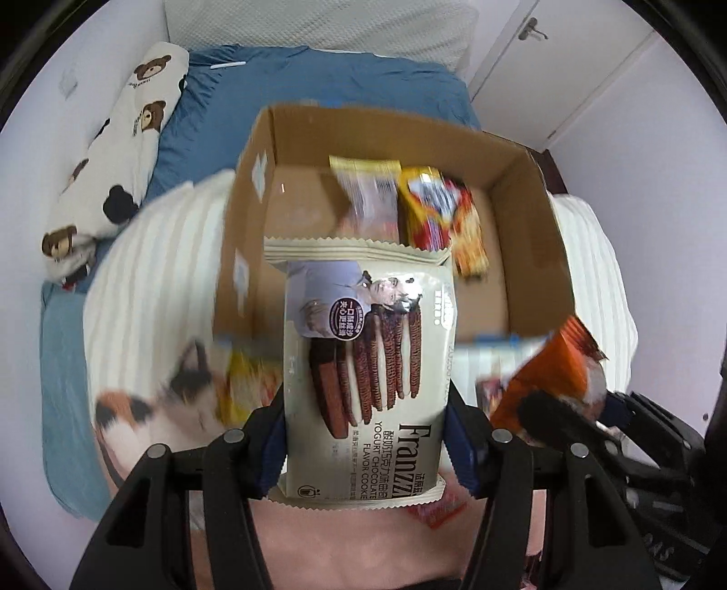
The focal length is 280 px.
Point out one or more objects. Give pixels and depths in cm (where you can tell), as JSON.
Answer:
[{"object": "bear-print pillow", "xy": [127, 135]}, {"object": "cream Franzzi cookie packet", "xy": [363, 368], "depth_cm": 8.7}]

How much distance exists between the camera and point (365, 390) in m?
0.087

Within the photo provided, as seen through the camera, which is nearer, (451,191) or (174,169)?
(451,191)

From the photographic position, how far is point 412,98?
33.90 inches

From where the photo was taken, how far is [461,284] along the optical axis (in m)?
0.327

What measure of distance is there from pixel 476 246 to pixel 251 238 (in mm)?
250

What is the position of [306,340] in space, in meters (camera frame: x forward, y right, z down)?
(0.086, -0.019, 0.011)

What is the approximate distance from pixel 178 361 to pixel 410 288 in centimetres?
25.6

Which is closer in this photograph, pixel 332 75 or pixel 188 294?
pixel 188 294

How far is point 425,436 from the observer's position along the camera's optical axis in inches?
3.58

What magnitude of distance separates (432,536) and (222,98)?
127.6cm

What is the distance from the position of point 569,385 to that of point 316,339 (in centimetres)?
9.9

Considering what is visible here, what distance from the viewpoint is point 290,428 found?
0.084 metres

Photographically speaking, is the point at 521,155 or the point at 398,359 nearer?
the point at 398,359

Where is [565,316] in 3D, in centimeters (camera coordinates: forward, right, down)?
(24.7, 21.4, 1.1)

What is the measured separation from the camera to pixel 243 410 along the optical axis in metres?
0.231

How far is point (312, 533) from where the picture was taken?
0.741ft

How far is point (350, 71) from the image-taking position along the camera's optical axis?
840mm
